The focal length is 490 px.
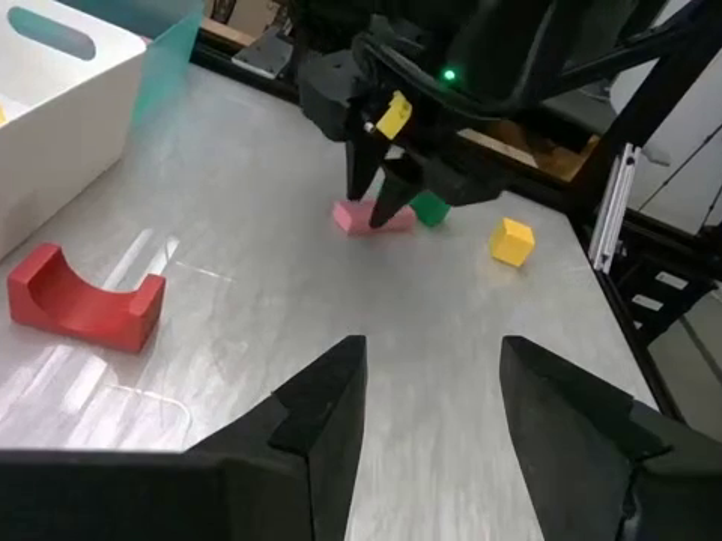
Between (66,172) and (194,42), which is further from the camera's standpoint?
(194,42)

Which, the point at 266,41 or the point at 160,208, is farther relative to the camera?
the point at 266,41

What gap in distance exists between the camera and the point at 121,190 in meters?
0.335

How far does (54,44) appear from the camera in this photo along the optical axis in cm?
33.5

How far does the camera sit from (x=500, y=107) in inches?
9.99

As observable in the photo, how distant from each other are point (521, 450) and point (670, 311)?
0.698 meters

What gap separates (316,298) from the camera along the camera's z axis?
32.7 centimetres

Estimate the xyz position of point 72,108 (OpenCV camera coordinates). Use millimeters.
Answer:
(-152, -85, 259)

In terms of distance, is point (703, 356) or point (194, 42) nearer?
point (194, 42)

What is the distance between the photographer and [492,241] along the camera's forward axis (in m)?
0.460

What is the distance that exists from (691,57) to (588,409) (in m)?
0.557

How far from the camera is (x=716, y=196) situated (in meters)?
2.730

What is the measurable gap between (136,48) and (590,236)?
49.4 cm

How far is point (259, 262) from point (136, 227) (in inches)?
3.14

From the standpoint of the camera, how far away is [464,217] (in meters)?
0.496

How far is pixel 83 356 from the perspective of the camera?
0.774 ft

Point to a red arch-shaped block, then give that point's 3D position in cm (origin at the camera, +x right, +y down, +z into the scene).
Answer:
(84,295), at (-13.9, 1.3, 24.7)

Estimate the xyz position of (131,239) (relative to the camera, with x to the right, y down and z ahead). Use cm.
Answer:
(-14.2, -1.9, 30.4)
